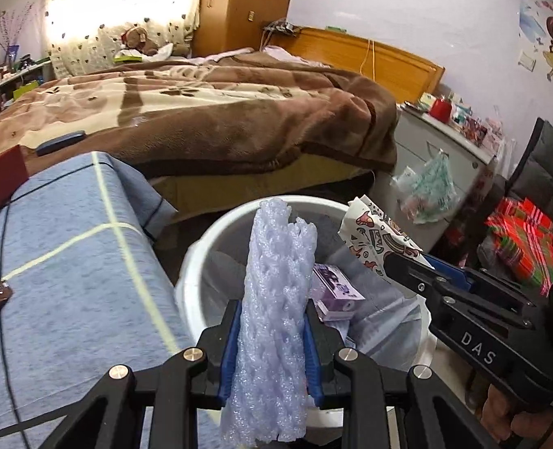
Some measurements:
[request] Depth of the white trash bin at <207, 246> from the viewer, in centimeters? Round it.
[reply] ~22 cm
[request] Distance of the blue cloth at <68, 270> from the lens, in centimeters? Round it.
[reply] ~17 cm
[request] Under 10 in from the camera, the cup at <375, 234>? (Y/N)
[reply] Y
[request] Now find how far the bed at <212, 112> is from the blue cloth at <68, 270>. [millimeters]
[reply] ~513 mm
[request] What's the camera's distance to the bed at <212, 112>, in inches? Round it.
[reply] ~22 in
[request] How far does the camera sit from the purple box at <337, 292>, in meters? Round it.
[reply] ~0.27 m
